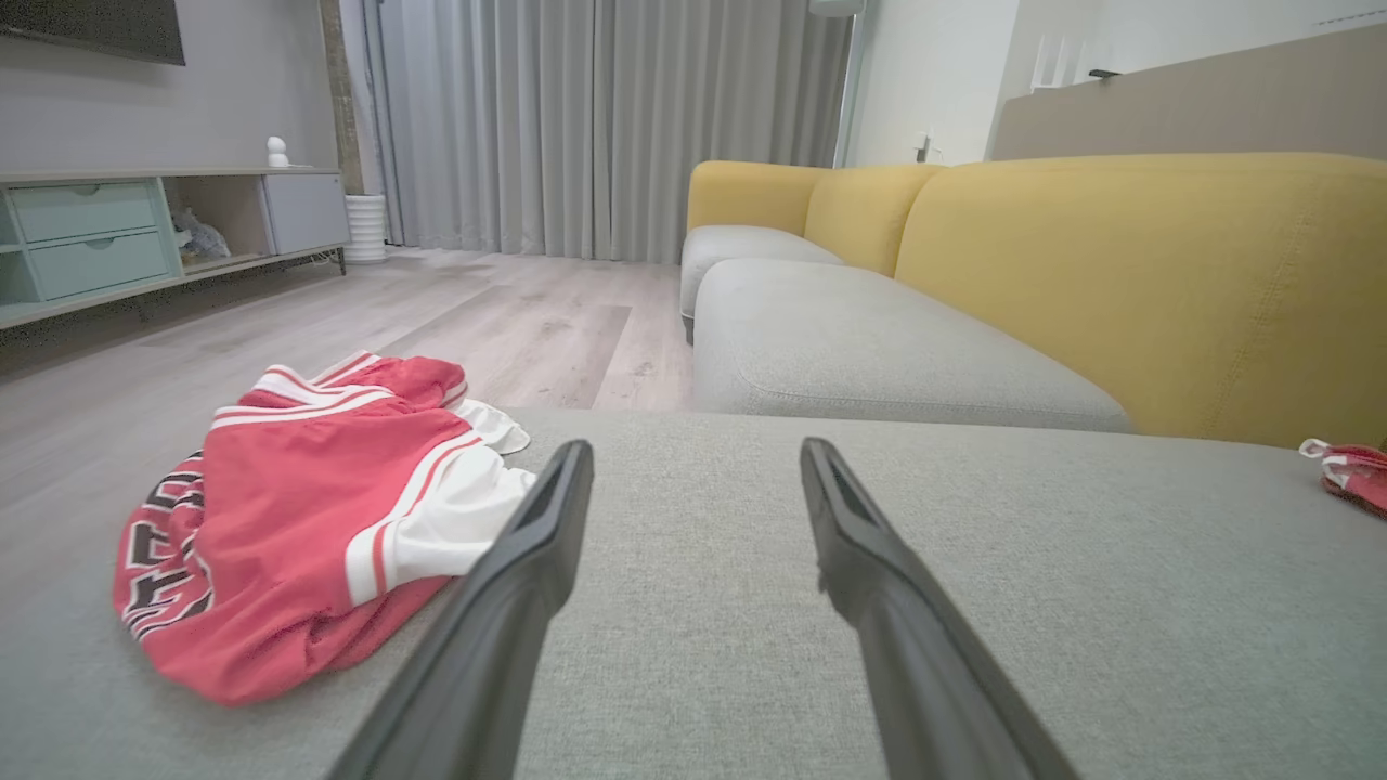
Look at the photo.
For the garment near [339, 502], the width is 22.2 cm.
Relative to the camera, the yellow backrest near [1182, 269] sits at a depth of 68.6 cm.
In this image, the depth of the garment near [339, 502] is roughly 26.4 cm.
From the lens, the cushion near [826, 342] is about 76.6 cm away.
